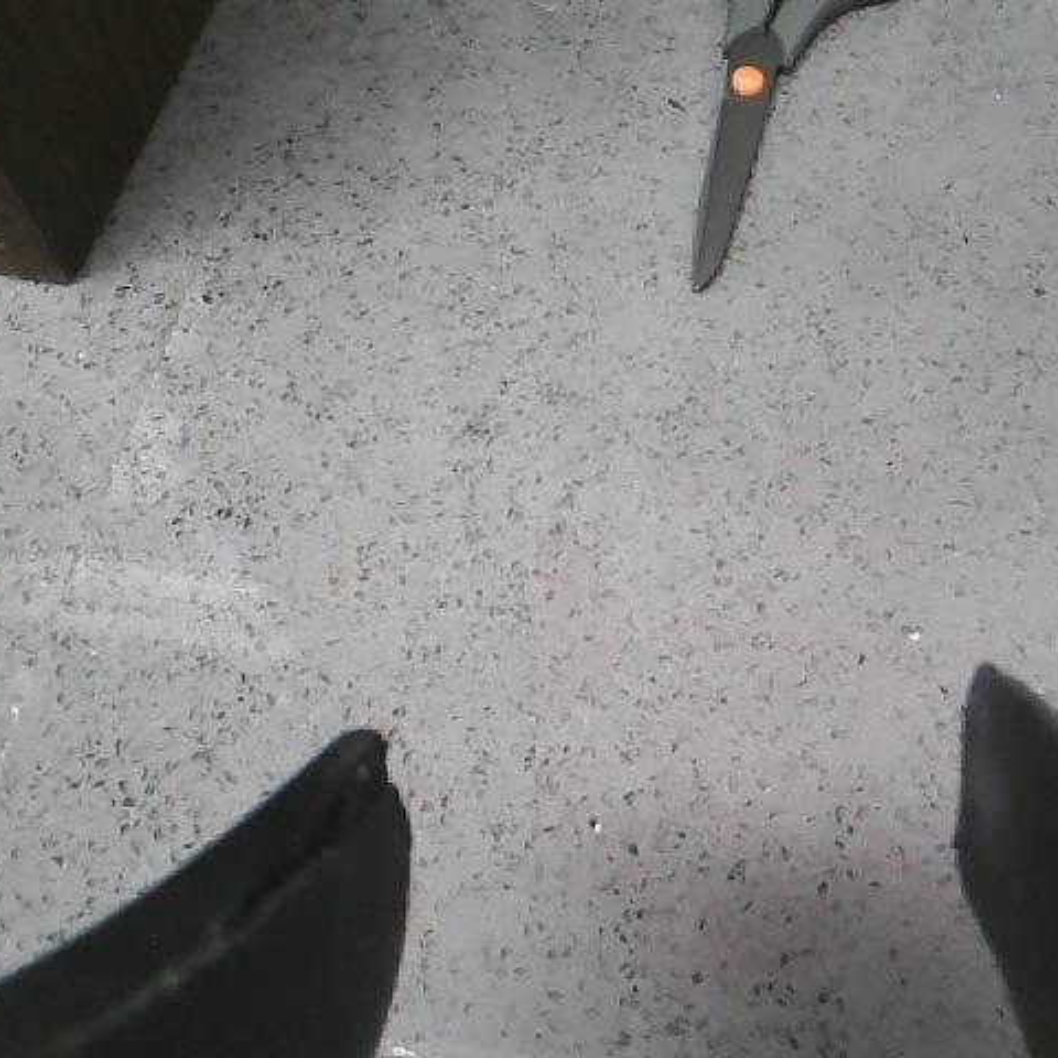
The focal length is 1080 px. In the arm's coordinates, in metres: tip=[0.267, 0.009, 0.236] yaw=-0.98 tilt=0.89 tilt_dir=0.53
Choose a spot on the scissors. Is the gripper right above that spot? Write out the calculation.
Scissors: pixel (754, 49)
Where the gripper would land: (653, 969)
Offset right in the picture ≈ 0.033 m
Offset up in the picture ≈ 0.269 m
Picture right, in the arm's axes = (cos(yaw), sin(yaw)) = (cos(-0.98), sin(-0.98)) = (0.557, -0.830)
Picture up, in the arm's axes = (-sin(yaw), cos(yaw)) = (0.830, 0.557)
Move = offset right × picture right + offset up × picture up = 0.033 × (0.557, -0.830) + 0.269 × (0.830, 0.557) = (0.242, 0.122) m
New position = tip + move = (0.267, 0.009) + (0.242, 0.122) = (0.509, 0.131) m
Distance to move = √(0.242² + 0.122²) = 0.271 m
Lined up (within 0.02 m)? 0.271 ≥ 0.02, so no
